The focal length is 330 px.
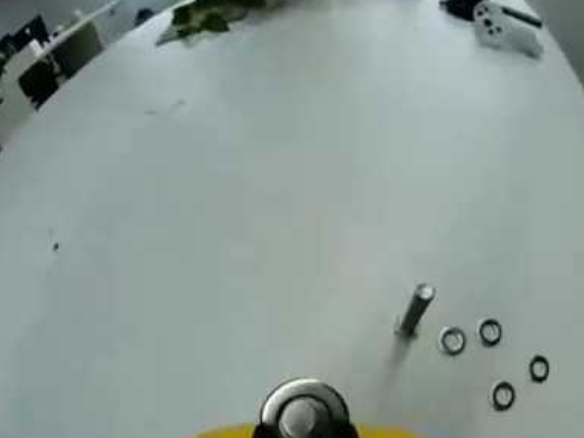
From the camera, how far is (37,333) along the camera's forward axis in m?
0.239

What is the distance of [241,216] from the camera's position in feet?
0.887

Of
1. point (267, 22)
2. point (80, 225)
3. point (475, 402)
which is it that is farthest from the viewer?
point (267, 22)

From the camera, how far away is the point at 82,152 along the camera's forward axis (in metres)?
0.413

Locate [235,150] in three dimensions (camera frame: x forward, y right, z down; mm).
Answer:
(325, -57, -71)

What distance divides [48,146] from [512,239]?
70.2cm

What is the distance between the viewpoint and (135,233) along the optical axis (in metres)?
0.283

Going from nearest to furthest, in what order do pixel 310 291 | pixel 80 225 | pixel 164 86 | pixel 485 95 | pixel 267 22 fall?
1. pixel 310 291
2. pixel 80 225
3. pixel 485 95
4. pixel 164 86
5. pixel 267 22

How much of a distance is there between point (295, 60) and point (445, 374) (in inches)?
17.05

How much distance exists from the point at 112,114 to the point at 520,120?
582 mm

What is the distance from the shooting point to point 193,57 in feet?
1.719

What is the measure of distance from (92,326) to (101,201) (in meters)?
0.154

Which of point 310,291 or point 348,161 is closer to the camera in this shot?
point 310,291

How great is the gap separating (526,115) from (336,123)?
9.55 inches

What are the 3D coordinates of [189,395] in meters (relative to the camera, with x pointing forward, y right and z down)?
(0.187, -0.071, 0.116)

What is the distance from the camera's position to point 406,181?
0.873 feet

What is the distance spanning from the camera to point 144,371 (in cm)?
20.2

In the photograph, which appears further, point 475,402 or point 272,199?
point 272,199

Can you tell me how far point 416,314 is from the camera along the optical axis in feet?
0.530

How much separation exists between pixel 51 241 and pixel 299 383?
350mm

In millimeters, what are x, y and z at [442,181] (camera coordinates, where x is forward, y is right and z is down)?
(261, 129, -37)

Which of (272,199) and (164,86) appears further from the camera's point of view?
(164,86)

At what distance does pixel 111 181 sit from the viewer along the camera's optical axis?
344mm
